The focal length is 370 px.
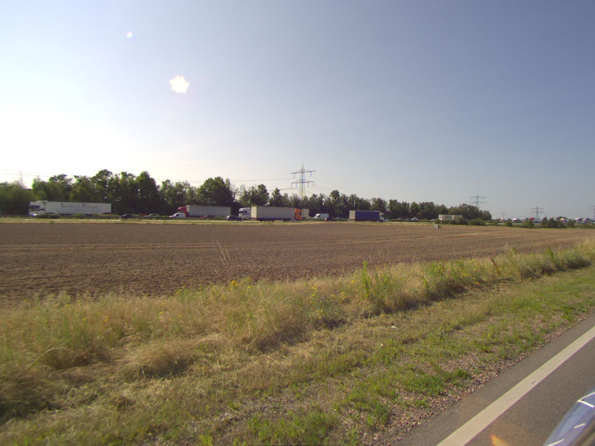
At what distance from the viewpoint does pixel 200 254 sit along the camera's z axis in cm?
1879

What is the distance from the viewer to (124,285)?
9527mm

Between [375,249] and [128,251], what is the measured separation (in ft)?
53.2

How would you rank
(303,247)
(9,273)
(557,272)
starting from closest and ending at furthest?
(9,273) < (557,272) < (303,247)

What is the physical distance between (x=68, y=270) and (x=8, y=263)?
301 cm

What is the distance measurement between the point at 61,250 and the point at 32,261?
6.50 m

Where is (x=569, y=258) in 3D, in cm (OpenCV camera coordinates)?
(1008, 127, 1381)

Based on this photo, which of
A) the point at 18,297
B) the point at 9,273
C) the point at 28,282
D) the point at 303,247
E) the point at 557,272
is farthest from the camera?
the point at 303,247

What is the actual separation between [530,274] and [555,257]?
3333 millimetres

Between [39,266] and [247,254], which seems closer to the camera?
[39,266]

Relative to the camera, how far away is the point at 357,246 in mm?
30290

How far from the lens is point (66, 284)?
942 cm

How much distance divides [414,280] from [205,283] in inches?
219

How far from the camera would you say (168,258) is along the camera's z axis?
54.6 ft

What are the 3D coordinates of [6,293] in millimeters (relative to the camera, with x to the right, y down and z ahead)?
(-6441, 1511, 8124)

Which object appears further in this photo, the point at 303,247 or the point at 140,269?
the point at 303,247

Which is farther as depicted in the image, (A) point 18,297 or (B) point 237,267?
(B) point 237,267

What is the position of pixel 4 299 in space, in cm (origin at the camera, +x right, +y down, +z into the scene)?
(-604, 151, 755)

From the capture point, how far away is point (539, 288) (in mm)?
8959

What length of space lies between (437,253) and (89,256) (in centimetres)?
2072

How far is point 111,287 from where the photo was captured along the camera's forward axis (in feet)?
30.3

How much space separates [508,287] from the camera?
8.97 meters

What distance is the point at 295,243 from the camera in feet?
103
